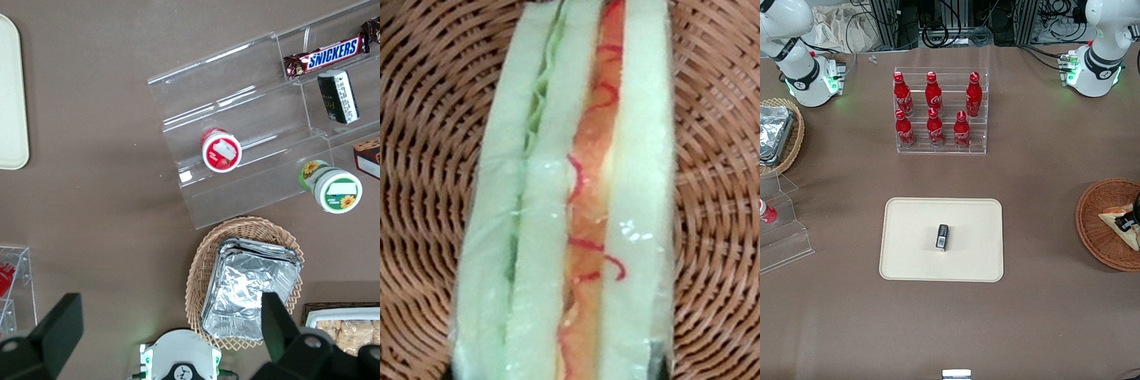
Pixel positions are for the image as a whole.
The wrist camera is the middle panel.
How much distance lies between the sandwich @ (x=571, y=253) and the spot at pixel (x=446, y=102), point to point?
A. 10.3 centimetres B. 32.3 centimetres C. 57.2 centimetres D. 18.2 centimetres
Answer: A
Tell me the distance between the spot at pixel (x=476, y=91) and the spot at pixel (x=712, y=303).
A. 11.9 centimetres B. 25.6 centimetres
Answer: A
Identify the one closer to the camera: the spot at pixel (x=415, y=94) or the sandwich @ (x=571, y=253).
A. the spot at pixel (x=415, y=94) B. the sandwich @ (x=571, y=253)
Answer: B
